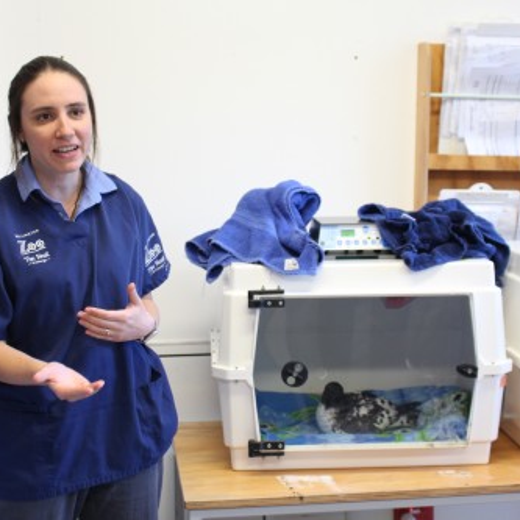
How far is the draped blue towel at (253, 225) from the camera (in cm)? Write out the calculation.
Opposite edges: (184, 248), (321, 249)
Actual size ≈ 30.2 cm
Size in the image = √((321 - 184)² + (249 - 248)²) = 137 px
Focal length ≈ 770 px
Depth = focal length · actual size / size in the image = 770 · 30.2 / 137 = 169.7 cm
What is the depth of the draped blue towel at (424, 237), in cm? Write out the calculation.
Opposite edges: (359, 217), (508, 246)
Actual size ≈ 34.4 cm
Size in the image = √((508 - 359)² + (246 - 217)²) = 152 px
Depth = focal length · actual size / size in the image = 770 · 34.4 / 152 = 174.3 cm
